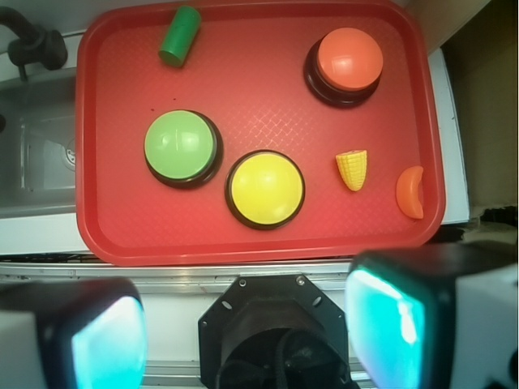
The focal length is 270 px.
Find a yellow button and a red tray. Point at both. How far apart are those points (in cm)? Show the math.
Yellow button: pixel (265, 187), depth ≈ 27.8 cm
Red tray: pixel (259, 244), depth ≈ 30.4 cm
Gap in the image plane ≈ 6.3 cm
Depth gap = 30.4 − 27.8 = 2.6 cm
Distance = √(gap in the image plane² + depth gap²) = √(6.3² + 2.6²) = 6.8 cm
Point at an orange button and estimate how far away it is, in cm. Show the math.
Location: (349, 59)
Edges: (316, 59), (383, 59)
Size in the image = 383 − 316 = 67 px
True size ≈ 7.5 cm
Depth = focal length × true size ÷ size in the image = 270 × 7.5 ÷ 67 = 30.2 cm
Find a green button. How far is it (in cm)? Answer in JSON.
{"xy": [182, 147], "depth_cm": 28.3}
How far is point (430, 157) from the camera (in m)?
0.306
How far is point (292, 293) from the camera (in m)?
0.271
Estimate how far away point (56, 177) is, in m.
0.315
